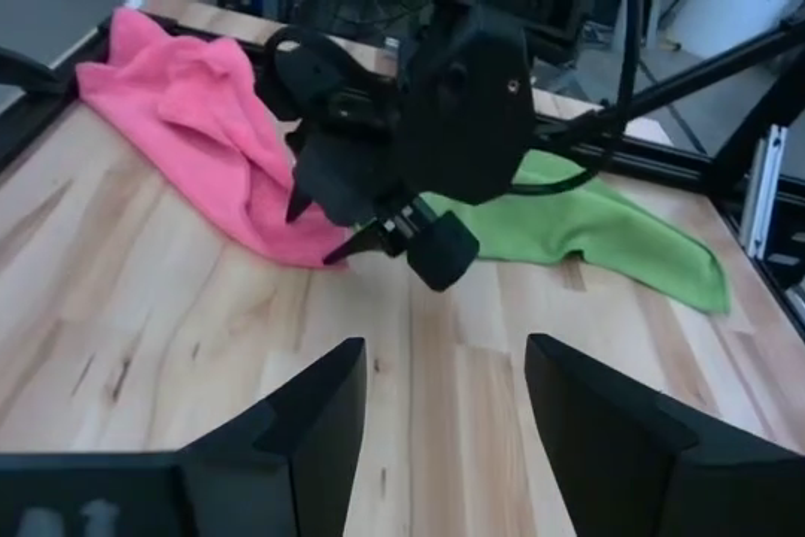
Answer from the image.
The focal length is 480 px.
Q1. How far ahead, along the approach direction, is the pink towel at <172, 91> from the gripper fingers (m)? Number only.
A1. 0.382

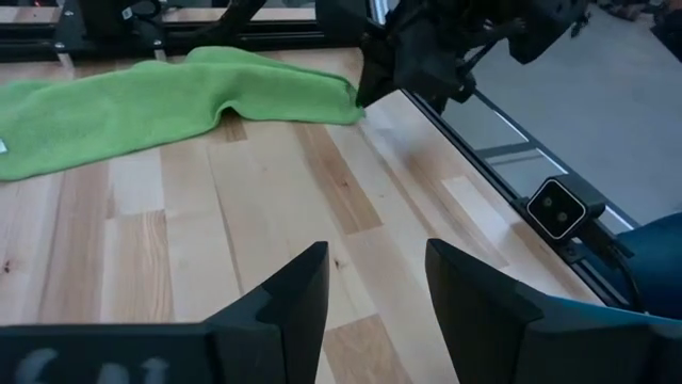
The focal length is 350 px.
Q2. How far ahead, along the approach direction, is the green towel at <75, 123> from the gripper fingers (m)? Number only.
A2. 0.243

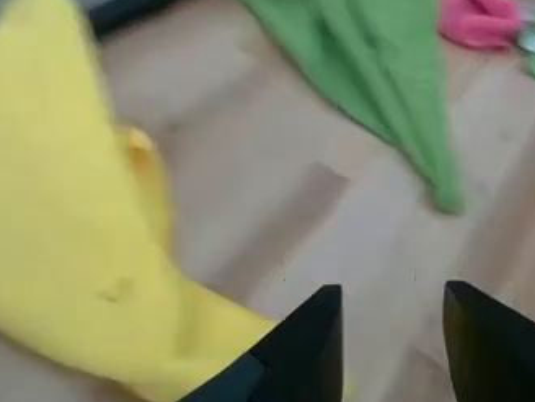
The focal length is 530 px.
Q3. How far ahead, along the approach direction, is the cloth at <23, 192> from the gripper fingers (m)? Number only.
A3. 0.180

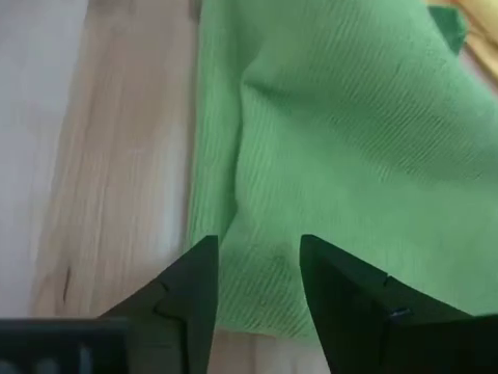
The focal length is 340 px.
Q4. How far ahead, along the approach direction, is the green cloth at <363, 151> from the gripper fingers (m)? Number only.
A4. 0.045

